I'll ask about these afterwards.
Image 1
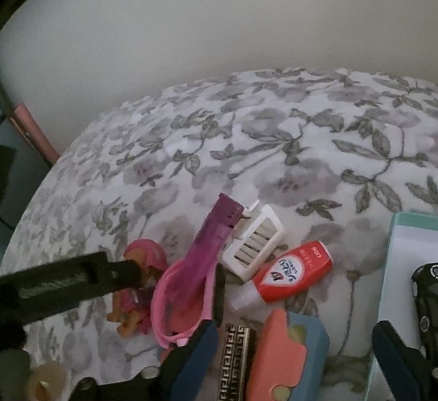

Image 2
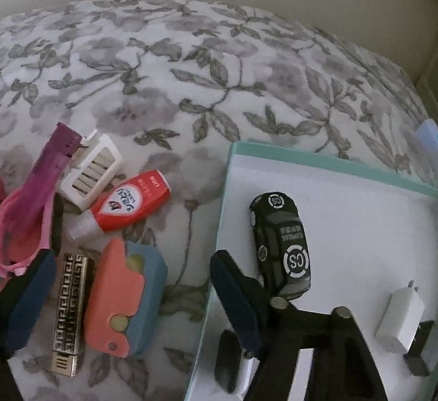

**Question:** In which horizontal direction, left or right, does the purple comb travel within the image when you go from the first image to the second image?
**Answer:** left

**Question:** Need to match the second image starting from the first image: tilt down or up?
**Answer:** down

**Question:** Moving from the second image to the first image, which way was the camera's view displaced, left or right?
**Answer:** left

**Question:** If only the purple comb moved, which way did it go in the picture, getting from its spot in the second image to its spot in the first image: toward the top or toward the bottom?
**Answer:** toward the bottom

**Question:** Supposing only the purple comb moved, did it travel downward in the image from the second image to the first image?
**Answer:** yes

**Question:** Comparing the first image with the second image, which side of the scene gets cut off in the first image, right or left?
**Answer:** right

